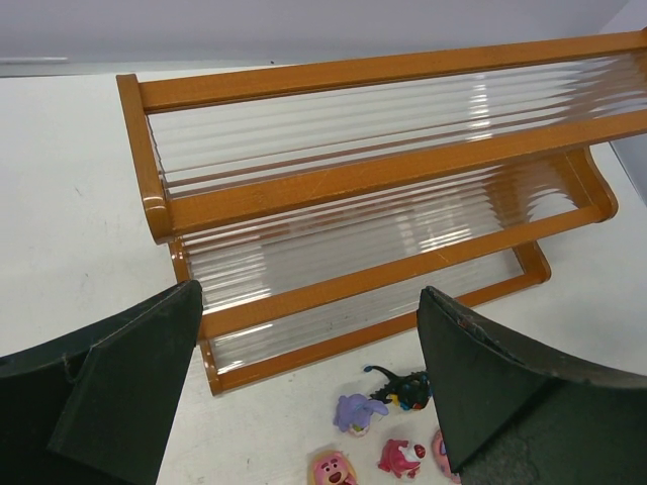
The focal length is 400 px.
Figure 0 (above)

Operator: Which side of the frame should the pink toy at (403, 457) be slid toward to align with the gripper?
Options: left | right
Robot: left
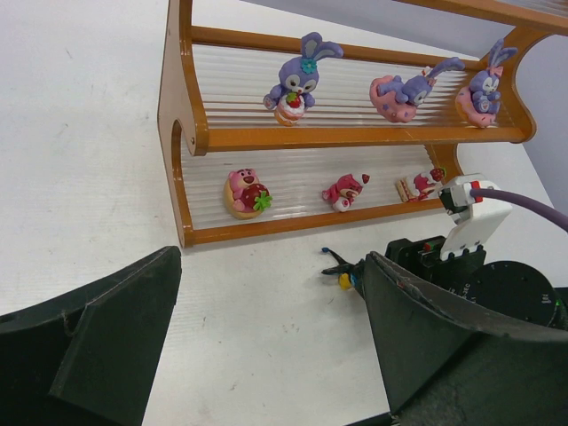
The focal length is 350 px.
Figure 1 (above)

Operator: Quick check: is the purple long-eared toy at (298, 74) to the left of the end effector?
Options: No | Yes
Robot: No
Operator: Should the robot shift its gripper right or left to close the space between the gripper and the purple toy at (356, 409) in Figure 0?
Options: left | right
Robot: right
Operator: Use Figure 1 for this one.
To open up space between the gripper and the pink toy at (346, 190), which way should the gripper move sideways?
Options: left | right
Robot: left
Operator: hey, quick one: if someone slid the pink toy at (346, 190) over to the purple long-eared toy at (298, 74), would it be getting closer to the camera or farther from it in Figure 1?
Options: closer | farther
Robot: closer
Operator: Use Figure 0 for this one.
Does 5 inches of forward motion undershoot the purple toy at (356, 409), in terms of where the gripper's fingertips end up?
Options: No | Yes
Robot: No
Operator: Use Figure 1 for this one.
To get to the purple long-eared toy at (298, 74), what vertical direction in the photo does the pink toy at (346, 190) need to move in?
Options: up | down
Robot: up
